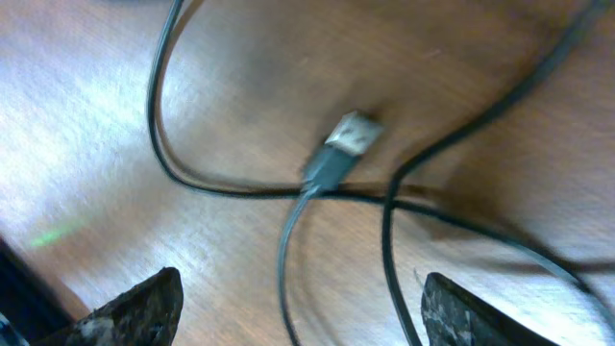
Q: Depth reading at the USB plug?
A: around 0.110 m
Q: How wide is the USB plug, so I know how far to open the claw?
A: around 0.013 m
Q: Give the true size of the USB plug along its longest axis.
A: around 0.031 m
